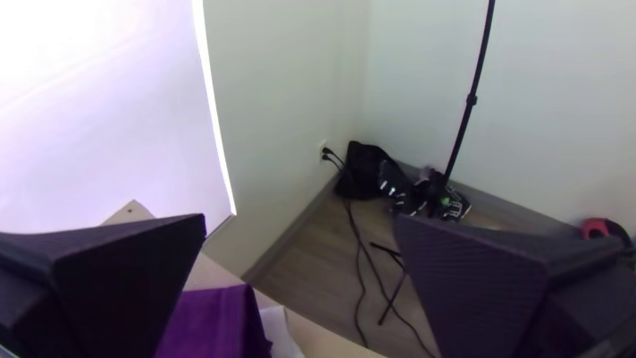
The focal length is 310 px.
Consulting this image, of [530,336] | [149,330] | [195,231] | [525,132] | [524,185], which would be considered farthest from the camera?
[524,185]

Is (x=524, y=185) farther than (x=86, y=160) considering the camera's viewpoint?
Yes

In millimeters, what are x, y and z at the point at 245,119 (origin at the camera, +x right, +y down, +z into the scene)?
(-202, -163, 824)

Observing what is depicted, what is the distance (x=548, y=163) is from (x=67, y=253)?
173.0 centimetres

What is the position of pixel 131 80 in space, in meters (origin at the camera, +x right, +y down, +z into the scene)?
(-0.349, -0.177, 0.476)

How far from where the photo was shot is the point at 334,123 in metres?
1.376

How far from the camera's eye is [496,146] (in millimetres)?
1365

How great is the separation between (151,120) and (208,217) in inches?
14.50

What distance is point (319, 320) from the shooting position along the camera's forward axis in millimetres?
1178

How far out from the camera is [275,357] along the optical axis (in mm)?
265

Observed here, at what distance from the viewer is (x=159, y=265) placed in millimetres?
74

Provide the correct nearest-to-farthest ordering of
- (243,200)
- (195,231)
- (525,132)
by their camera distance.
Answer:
(195,231), (243,200), (525,132)

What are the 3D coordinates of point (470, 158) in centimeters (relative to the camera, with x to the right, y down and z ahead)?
(81.1, -8.9, 149.0)

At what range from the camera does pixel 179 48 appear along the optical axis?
54.3cm

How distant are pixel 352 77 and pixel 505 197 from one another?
3.555ft

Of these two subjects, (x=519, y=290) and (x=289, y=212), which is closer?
(x=519, y=290)

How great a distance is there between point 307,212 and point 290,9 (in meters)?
0.949

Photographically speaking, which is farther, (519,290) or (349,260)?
(349,260)

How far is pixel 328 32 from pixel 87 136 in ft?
2.895

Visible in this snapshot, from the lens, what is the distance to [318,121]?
123.1 centimetres

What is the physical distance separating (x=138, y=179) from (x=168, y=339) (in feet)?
1.417

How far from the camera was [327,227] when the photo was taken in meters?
1.545

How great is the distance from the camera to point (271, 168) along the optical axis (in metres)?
1.041
